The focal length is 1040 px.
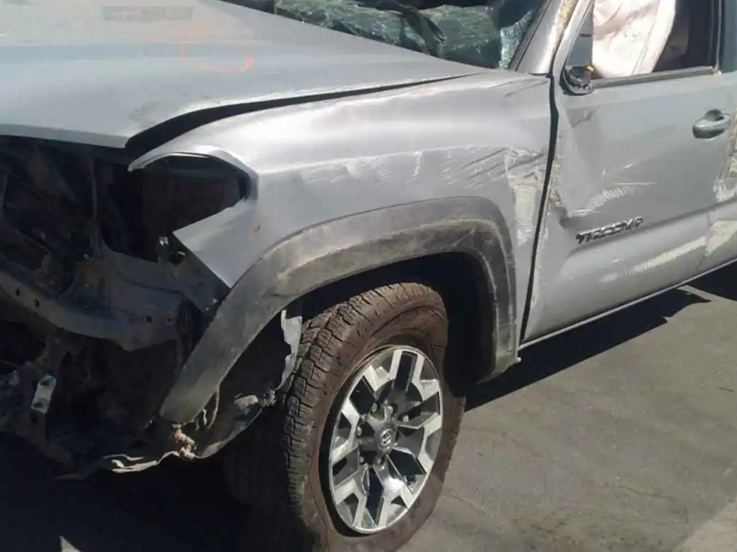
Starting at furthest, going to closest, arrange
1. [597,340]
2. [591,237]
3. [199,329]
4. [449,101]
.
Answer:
[597,340] → [591,237] → [449,101] → [199,329]

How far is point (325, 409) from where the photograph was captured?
281 cm

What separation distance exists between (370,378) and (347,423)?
0.47 feet

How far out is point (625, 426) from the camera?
4.45 metres

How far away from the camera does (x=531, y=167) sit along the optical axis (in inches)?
129

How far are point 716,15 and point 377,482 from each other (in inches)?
96.2

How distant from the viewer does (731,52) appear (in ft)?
14.2

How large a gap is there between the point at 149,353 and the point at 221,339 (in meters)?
0.35

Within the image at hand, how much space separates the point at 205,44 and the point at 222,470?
1.26 m

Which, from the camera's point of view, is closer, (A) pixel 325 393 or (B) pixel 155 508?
(A) pixel 325 393

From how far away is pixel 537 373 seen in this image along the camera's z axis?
15.9 feet

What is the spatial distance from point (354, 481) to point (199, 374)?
805mm

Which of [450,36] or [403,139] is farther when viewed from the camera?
[450,36]

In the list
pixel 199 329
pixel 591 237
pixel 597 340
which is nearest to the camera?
pixel 199 329

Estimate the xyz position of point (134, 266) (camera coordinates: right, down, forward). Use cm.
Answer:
(-58, -2, 256)

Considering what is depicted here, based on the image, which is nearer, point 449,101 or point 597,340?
point 449,101

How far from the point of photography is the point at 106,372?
109 inches

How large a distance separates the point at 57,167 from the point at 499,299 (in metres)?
1.40

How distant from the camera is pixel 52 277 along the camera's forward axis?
8.85ft

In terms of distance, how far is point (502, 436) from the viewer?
165 inches

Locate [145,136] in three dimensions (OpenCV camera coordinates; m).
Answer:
(-0.53, -0.33, 2.44)

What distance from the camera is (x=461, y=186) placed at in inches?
118

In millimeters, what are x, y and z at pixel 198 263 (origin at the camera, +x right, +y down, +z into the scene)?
(-395, -29, 2410)
